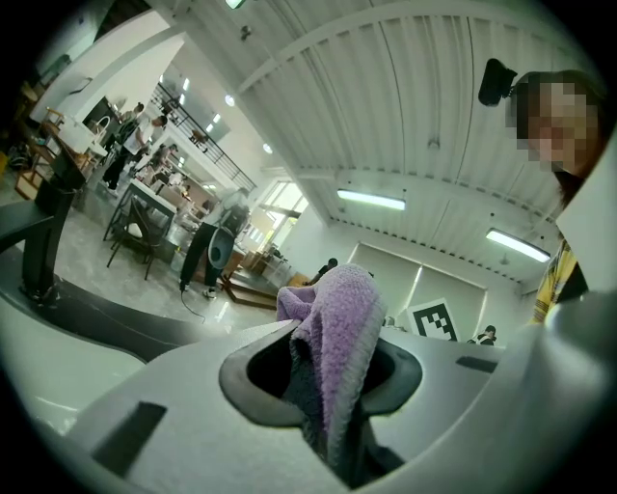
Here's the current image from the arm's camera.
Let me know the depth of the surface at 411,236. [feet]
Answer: about 10.1 feet
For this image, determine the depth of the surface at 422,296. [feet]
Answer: about 9.2 feet
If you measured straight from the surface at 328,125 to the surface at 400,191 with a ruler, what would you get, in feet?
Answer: about 5.1 feet
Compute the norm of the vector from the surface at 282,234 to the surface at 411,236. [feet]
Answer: about 12.2 feet
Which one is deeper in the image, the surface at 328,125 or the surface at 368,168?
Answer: the surface at 368,168
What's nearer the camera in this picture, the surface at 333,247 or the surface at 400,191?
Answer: the surface at 400,191
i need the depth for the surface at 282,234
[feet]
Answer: about 15.6 feet
